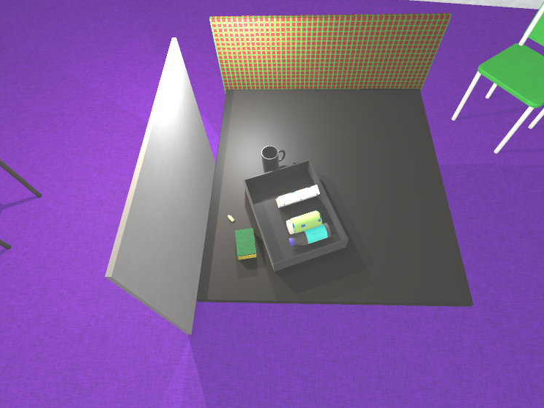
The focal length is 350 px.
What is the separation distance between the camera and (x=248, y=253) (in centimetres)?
135.4

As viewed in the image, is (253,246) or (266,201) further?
(266,201)

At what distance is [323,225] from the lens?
4.527ft

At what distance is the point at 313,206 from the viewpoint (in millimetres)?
1485

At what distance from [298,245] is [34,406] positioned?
1587 millimetres

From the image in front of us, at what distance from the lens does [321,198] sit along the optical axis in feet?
4.911

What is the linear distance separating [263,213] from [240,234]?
14.6 centimetres

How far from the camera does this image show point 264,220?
57.60 inches

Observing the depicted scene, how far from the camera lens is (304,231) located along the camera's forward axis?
54.00 inches

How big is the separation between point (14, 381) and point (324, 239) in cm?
177.7

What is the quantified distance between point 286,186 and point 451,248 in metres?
0.709

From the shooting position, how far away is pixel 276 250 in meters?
1.396

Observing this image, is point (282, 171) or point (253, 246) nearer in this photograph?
point (253, 246)

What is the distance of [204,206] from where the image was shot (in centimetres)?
218.2

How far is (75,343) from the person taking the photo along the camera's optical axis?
192.8 cm

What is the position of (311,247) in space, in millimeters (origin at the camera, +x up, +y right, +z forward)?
(-172, 157, 1394)

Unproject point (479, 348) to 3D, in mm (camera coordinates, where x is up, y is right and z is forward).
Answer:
(-750, 1081, 1810)

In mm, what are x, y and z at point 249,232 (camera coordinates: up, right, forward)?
(-114, -90, 1399)

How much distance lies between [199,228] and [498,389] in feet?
5.761

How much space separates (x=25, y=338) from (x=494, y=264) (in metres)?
2.668
